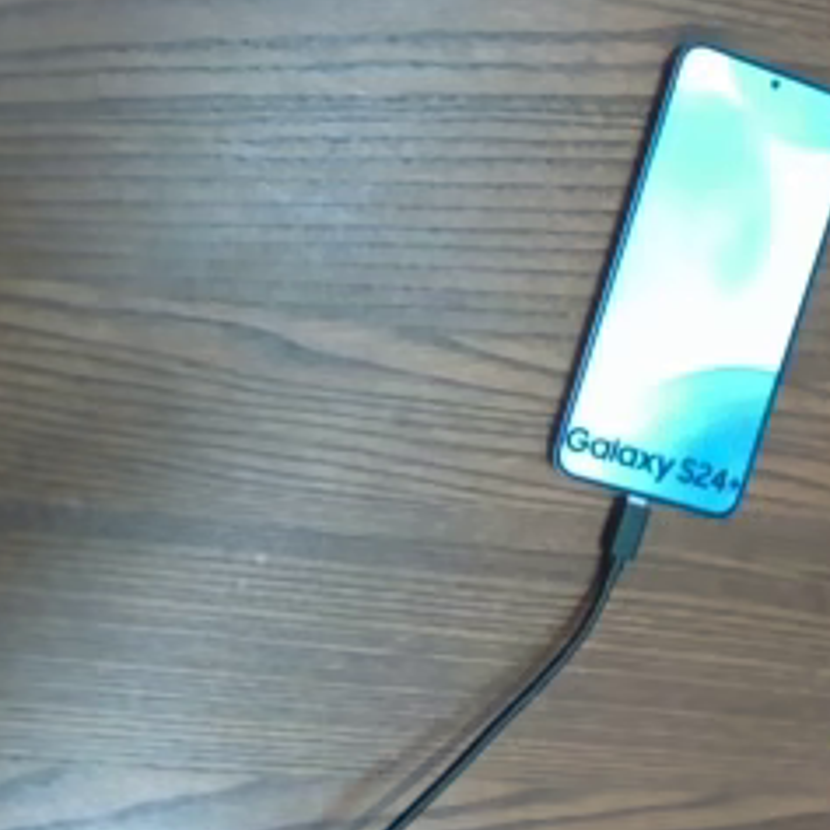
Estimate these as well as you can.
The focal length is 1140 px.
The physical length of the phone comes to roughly 0.156 m.
